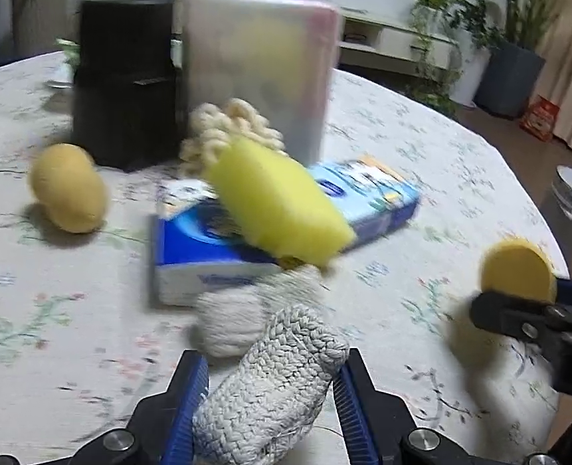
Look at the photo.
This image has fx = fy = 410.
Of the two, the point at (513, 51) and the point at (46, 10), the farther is the point at (513, 51).
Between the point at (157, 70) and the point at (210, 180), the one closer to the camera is the point at (210, 180).
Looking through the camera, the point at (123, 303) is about 173 mm away.
